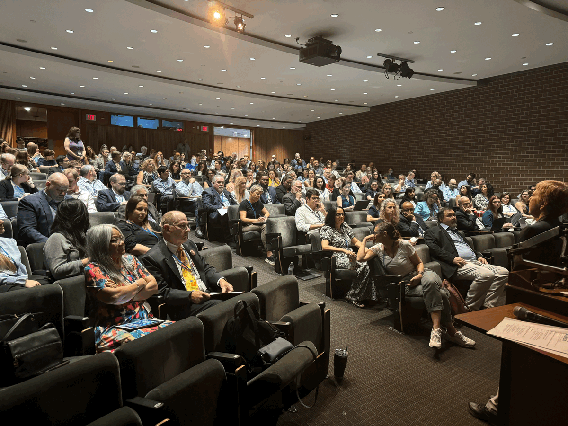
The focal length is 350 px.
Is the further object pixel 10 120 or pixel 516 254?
pixel 10 120

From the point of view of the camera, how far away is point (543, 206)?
2.51 metres

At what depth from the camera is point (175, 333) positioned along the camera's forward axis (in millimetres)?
1562

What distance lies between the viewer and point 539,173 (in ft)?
30.2

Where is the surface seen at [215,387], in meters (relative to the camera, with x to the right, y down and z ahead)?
(-0.30, 0.76, 1.51)

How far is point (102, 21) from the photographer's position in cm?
577

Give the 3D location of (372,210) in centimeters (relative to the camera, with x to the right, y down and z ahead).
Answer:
(142, -3, 557)

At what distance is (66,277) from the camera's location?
92.2 inches

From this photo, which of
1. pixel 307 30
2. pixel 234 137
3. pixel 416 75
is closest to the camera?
pixel 307 30

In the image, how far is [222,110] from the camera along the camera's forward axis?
580 inches

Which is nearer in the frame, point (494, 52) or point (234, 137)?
point (494, 52)

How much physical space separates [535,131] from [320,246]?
8584 mm

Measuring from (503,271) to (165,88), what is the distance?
10164 mm

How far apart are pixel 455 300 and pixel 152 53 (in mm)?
7456

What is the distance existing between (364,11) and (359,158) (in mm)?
9786

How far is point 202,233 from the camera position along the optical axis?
6172 millimetres

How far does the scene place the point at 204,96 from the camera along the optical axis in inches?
462

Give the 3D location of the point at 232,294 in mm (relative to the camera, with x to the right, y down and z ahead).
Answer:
(-350, 548, 2344)

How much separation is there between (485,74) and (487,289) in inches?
321

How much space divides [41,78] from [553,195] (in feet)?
38.2

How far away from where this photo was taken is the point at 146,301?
7.34ft

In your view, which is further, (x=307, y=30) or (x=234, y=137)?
(x=234, y=137)

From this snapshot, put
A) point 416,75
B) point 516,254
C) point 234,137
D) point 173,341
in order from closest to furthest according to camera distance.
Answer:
point 173,341
point 516,254
point 416,75
point 234,137
